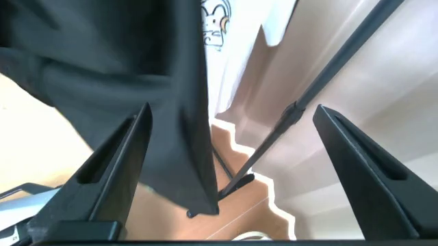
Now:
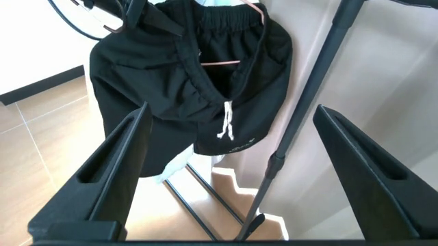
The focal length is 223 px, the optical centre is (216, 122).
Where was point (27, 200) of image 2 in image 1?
[23, 113]
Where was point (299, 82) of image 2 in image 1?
[335, 36]
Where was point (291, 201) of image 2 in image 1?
[285, 167]
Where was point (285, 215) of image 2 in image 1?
[276, 179]
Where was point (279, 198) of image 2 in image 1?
[274, 162]
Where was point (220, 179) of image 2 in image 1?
[218, 132]
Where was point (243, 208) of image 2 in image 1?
[235, 164]
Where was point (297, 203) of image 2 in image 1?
[291, 170]
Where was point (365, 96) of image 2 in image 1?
[414, 62]
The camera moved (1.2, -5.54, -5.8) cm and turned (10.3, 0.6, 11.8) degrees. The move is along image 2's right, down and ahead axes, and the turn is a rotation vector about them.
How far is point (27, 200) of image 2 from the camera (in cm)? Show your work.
Same point in image 1: (23, 113)
Lens distortion: too large to triangulate
Estimated depth ≈ 119.6 cm
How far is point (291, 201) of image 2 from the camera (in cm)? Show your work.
Same point in image 1: (285, 167)
Lens distortion: small
Corrected for the turn = (285, 167) rotated by (-10.3, -0.6, -11.8) degrees = (298, 194)
Shift in x = 298 − 291 = 7 px, too small to triangulate
Estimated depth ≈ 105.9 cm
